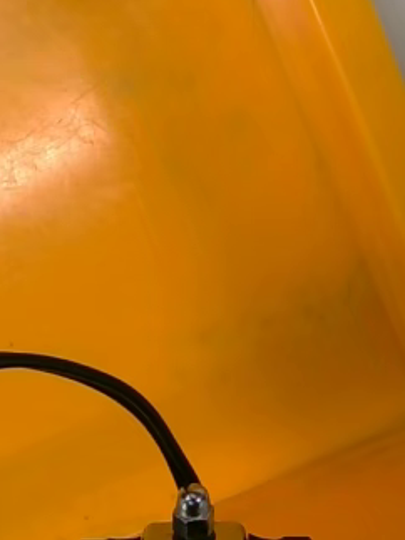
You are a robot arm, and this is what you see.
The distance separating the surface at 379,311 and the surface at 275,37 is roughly 0.111 meters.
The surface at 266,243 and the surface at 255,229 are 0.007 meters apart.
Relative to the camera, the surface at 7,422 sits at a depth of 0.268 meters.
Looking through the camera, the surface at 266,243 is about 0.250 meters away.
